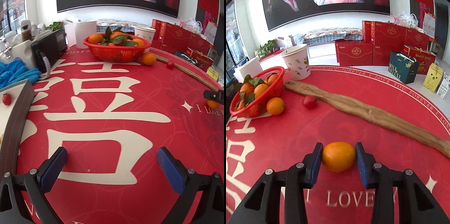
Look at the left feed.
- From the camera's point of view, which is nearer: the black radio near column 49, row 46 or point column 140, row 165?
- Point column 140, row 165.
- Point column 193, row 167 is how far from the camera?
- 9.6 centimetres.
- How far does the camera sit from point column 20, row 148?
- 10.4 centimetres.
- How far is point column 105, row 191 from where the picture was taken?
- 8.6 centimetres.
